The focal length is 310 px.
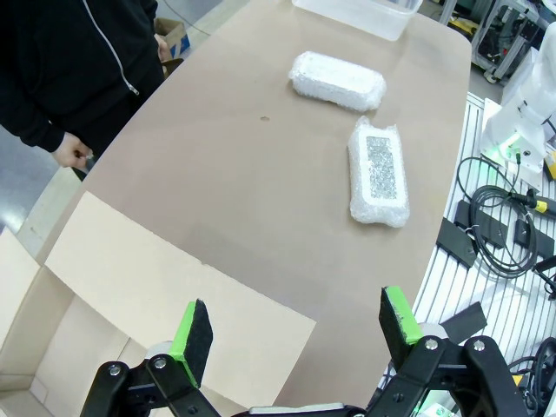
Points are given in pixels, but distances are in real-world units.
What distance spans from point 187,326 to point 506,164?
35.19 inches

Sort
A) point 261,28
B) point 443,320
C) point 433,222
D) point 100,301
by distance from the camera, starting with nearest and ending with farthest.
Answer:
point 100,301
point 433,222
point 443,320
point 261,28

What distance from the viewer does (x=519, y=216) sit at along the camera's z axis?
0.656m

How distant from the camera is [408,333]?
0.099 meters

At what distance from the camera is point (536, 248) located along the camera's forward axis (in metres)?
0.607

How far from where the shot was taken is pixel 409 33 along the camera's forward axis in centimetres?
68.2

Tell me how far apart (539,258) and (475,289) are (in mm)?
248

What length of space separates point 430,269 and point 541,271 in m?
0.273

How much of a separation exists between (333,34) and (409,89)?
0.228 m

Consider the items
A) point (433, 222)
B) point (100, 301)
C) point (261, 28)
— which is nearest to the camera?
point (100, 301)

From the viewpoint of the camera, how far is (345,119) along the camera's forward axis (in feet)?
1.833

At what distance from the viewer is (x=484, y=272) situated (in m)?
0.608

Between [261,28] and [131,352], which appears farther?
[261,28]

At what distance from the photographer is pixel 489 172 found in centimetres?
70.2

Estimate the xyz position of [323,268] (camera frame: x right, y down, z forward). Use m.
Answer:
(0.060, 0.070, 0.463)

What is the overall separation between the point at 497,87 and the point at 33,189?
353.5 cm

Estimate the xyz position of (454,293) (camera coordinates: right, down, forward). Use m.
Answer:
(0.366, 0.152, 0.591)

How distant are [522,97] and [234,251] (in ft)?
2.483

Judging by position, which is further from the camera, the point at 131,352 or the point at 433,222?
the point at 433,222

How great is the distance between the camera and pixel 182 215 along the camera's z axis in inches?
18.82

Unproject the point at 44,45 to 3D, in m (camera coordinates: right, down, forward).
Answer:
(-0.419, -0.310, 0.369)

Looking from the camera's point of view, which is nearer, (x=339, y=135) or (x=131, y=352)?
(x=131, y=352)

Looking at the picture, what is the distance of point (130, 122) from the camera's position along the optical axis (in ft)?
1.758
